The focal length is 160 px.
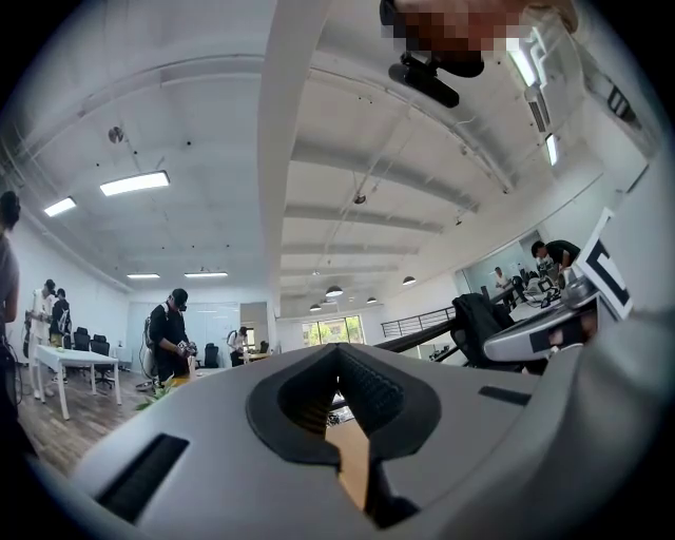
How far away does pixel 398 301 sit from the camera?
7.296 meters

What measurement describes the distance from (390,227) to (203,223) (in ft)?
17.035

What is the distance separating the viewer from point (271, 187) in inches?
41.97

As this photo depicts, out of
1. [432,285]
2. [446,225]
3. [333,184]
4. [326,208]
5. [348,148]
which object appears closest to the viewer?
[348,148]

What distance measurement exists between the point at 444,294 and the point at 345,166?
20.225 ft

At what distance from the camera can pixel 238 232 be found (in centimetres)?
383.0

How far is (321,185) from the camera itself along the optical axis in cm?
312.3

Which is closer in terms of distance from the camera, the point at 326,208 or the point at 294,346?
the point at 326,208

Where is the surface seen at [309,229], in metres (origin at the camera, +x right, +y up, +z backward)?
(-0.793, 1.109, -4.434)

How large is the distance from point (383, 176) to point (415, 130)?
1.052 metres

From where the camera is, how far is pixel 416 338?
3.057ft

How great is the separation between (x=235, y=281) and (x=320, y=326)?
4203mm

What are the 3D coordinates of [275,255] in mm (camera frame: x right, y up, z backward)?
(-820, 165, -2040)

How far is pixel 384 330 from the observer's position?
7.456m

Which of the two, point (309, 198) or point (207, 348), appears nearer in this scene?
point (309, 198)

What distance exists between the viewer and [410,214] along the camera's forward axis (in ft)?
14.874

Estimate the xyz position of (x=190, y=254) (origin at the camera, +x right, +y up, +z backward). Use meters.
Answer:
(-4.758, 0.436, -4.073)

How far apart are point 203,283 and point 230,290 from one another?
1.101 m

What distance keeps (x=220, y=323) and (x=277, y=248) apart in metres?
4.804

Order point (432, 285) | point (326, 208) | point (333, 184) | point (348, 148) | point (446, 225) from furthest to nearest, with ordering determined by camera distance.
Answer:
1. point (432, 285)
2. point (446, 225)
3. point (326, 208)
4. point (333, 184)
5. point (348, 148)

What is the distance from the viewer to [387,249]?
6.249 metres

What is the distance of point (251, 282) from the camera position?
5.490 m

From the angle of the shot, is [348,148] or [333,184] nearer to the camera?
[348,148]
